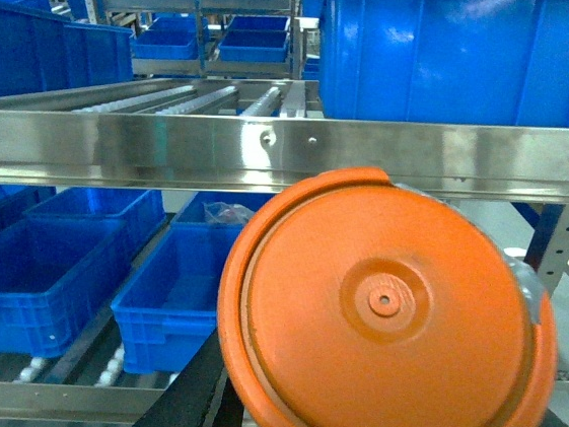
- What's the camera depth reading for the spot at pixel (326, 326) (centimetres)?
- 6.5cm
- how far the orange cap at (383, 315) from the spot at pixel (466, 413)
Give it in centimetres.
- 1.9cm
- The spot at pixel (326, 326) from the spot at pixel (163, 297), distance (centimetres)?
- 106.9cm
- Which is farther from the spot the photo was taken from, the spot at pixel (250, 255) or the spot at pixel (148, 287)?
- the spot at pixel (148, 287)
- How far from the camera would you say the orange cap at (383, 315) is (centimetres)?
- 6.4cm
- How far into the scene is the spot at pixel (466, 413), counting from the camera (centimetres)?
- 6.2cm
